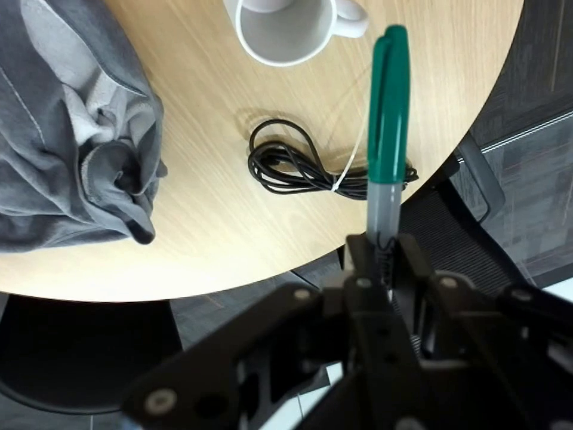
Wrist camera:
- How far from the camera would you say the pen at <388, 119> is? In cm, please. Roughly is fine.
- 15cm
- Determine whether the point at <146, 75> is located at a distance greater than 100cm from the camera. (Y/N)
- N
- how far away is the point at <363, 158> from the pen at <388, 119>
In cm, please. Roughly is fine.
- 54cm
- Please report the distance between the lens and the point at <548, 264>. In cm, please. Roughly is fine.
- 333cm
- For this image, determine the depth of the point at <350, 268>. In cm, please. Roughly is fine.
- 15cm
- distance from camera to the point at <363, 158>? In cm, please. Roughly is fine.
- 68cm
